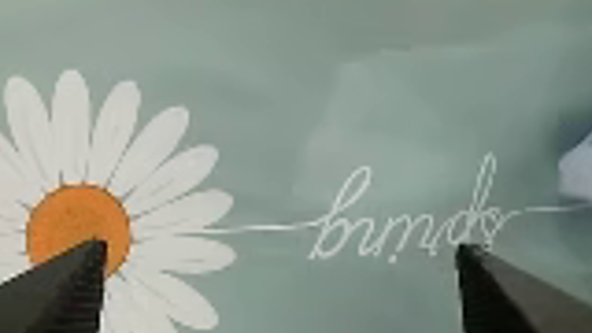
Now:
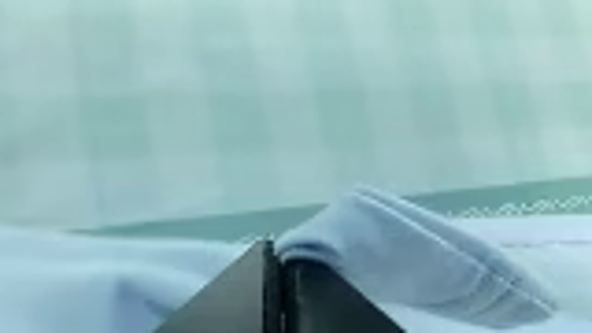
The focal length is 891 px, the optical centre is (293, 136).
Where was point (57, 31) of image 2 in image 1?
out of view
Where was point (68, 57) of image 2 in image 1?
out of view
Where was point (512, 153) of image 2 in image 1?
out of view
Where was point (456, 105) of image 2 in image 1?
out of view
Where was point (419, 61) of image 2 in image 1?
out of view
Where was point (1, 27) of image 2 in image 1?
out of view
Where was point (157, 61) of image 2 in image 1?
out of view
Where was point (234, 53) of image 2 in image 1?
out of view
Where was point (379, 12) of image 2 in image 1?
out of view
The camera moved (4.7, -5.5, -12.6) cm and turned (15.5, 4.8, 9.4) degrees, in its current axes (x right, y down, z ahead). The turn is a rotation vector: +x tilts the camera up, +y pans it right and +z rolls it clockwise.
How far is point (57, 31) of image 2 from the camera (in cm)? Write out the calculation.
Match in image 1: out of view, so can't triangulate
Depth by eye ≈ 52.4 cm
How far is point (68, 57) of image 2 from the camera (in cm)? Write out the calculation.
Match in image 1: out of view, so can't triangulate
Depth by eye ≈ 52.1 cm
